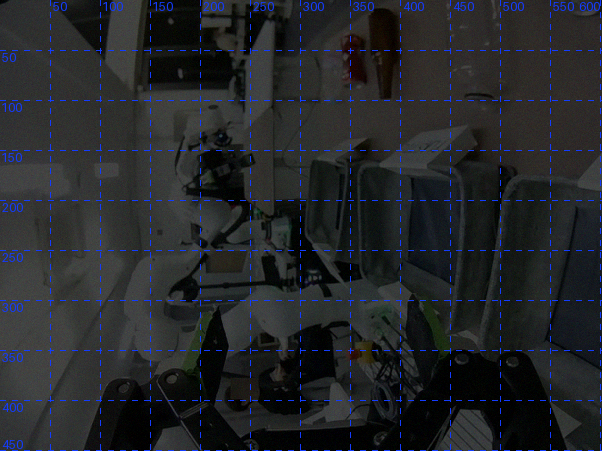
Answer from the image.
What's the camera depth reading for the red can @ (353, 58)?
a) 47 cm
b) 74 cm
b) 74 cm
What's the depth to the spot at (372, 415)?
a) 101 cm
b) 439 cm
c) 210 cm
a) 101 cm
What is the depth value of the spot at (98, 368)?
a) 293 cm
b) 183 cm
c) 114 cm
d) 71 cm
a) 293 cm
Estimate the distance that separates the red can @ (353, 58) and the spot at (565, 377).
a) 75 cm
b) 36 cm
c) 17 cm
a) 75 cm
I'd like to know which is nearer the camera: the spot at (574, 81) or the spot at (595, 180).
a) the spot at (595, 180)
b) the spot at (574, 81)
a) the spot at (595, 180)
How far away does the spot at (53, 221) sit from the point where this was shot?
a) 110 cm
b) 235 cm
b) 235 cm
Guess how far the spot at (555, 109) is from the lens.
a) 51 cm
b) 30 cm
b) 30 cm
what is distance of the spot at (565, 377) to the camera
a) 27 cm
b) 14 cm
a) 27 cm
